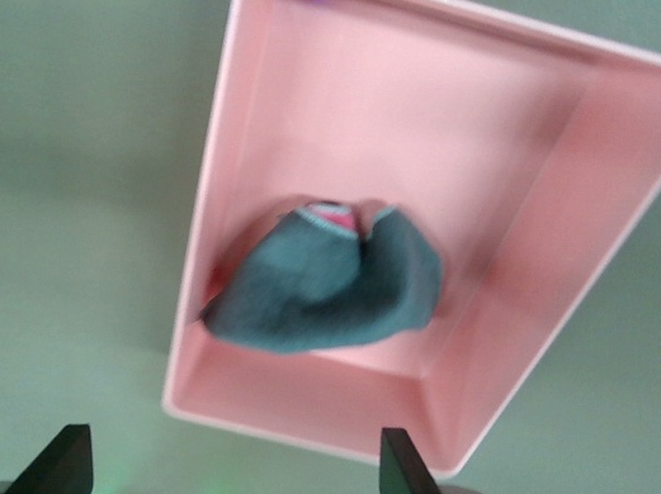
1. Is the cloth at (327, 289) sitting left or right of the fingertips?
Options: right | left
right
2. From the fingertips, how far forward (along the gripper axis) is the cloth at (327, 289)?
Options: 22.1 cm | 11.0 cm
22.1 cm
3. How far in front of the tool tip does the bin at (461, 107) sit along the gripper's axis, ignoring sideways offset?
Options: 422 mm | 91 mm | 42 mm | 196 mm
196 mm
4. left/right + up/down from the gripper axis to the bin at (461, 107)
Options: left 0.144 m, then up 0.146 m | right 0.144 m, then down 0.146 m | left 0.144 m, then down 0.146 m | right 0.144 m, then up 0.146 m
right 0.144 m, then up 0.146 m
